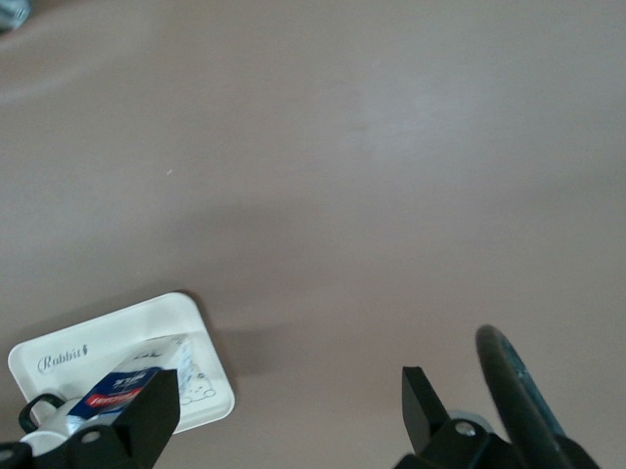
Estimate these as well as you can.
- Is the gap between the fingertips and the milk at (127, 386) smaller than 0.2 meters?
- No
